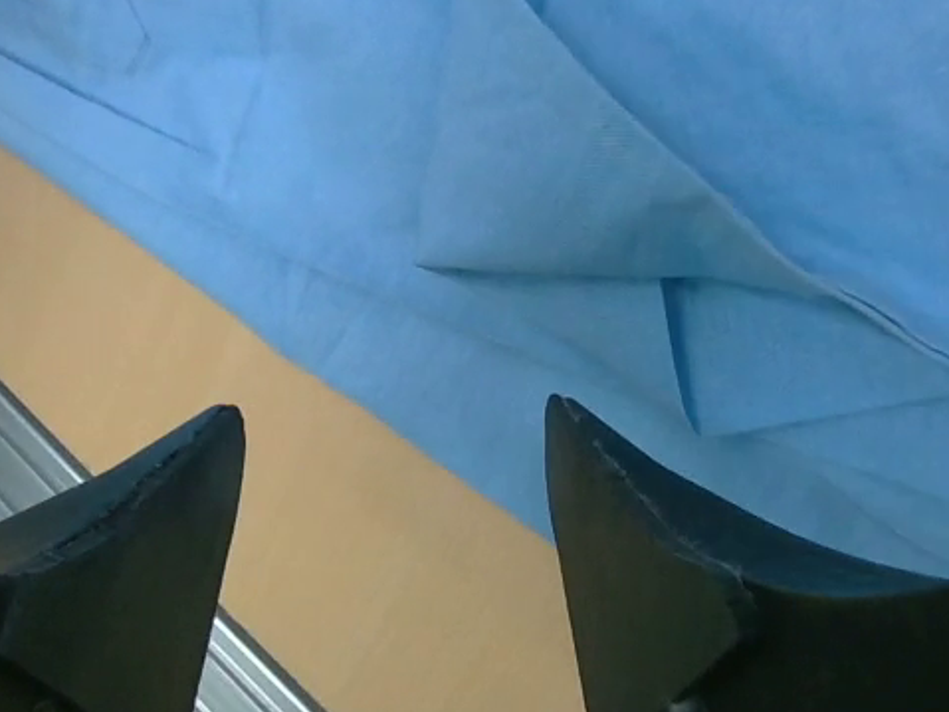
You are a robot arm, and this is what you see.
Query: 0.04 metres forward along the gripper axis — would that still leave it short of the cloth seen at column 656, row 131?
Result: Yes
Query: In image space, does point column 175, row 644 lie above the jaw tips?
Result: No
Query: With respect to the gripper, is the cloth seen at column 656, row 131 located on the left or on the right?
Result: Right
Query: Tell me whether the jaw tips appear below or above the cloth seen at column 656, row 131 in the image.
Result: Below
